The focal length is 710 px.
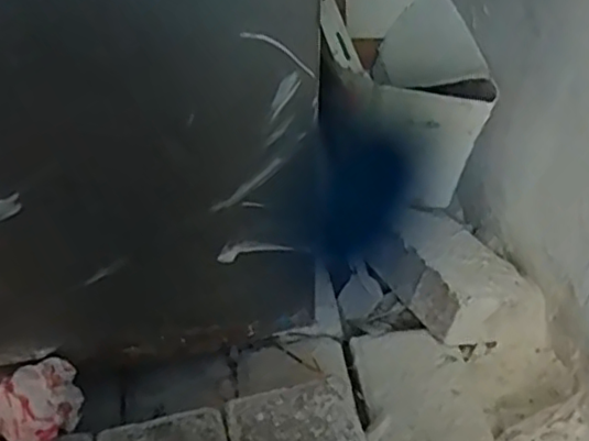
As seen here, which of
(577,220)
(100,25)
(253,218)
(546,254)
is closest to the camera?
(100,25)

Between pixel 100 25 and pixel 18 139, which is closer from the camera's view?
pixel 100 25

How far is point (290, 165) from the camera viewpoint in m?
0.54

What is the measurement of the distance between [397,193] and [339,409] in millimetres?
280

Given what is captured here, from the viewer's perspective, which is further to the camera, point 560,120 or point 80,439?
point 560,120

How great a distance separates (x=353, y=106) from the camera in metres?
0.78

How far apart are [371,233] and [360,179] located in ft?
0.20

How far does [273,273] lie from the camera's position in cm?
60.8

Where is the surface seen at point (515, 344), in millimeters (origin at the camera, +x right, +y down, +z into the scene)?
(231, 130, 751)

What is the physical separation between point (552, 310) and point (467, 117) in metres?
0.22

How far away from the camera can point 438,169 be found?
0.79 m

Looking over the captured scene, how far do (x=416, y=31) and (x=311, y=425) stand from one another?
621mm

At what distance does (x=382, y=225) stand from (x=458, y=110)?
149mm

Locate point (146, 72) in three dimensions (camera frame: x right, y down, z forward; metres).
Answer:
(-0.110, -0.111, 0.532)

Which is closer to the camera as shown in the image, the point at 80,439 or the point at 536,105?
the point at 80,439

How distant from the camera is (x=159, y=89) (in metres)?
0.56

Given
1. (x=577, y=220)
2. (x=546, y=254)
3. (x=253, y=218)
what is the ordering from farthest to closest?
(x=546, y=254)
(x=577, y=220)
(x=253, y=218)

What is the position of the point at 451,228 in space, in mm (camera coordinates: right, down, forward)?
(176, 9, 801)

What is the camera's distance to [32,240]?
1.769 feet

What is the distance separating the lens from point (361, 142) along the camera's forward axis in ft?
2.54

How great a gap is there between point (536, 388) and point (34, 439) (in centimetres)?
46.8

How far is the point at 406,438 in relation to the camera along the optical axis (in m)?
0.63

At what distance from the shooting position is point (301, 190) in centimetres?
56.4
